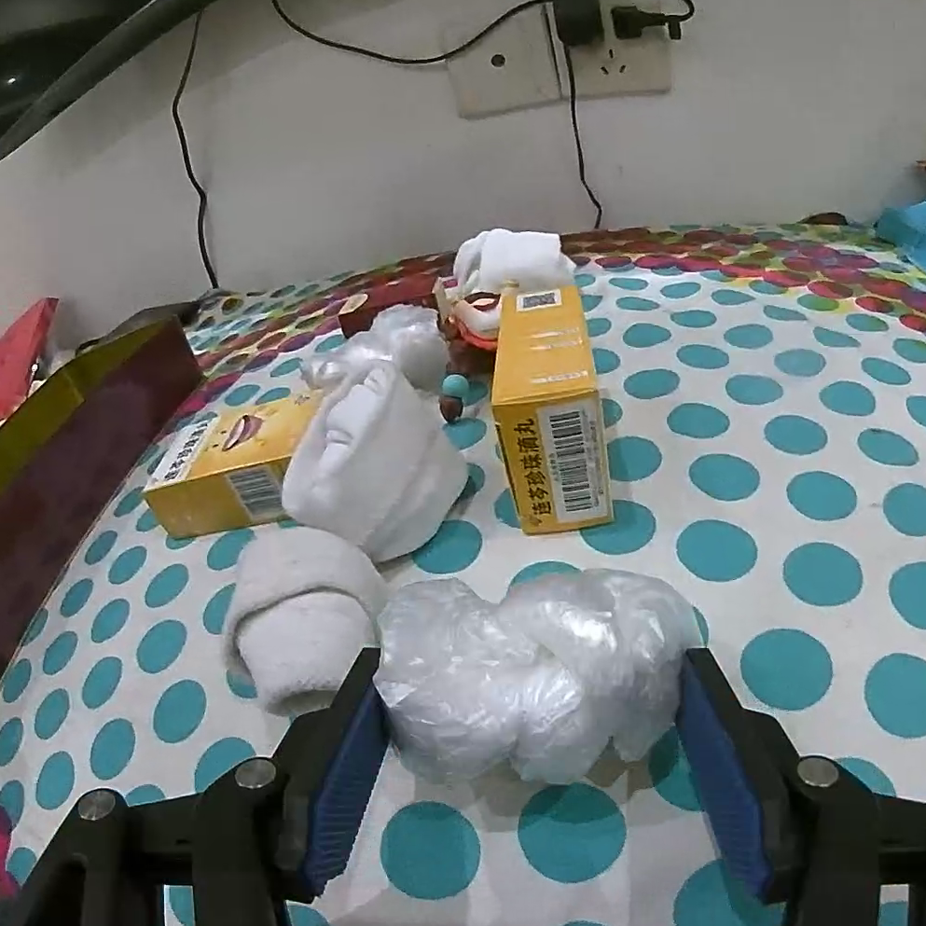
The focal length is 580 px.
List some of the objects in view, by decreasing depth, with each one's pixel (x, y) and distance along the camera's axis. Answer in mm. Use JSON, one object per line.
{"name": "white wall socket", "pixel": [514, 67], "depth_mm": 347}
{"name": "yellow medicine box", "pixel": [227, 470], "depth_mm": 204}
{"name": "yellow medicine box", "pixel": [546, 406], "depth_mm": 154}
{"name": "rolled white sock", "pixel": [306, 601], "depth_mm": 137}

